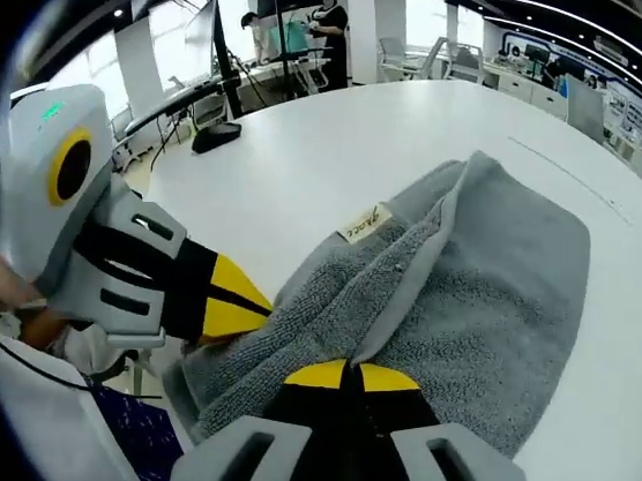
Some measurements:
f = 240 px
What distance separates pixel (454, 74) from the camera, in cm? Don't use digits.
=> one hundred ninety-two centimetres
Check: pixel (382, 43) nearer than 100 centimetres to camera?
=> no
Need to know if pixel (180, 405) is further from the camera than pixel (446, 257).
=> no
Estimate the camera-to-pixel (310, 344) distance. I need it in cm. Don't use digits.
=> eleven centimetres
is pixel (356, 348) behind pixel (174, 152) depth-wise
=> no
